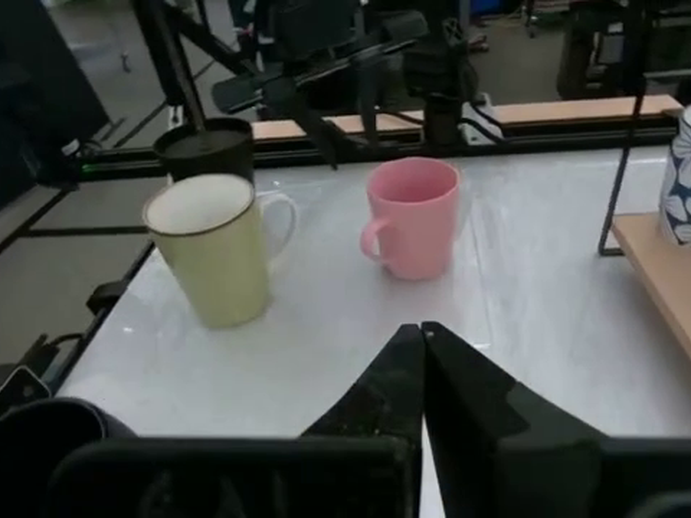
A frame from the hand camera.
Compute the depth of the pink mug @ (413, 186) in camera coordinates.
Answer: 468 millimetres
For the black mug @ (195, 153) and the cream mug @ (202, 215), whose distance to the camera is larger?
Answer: the black mug
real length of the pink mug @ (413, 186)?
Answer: 121 millimetres
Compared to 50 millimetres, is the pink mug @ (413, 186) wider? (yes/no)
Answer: yes
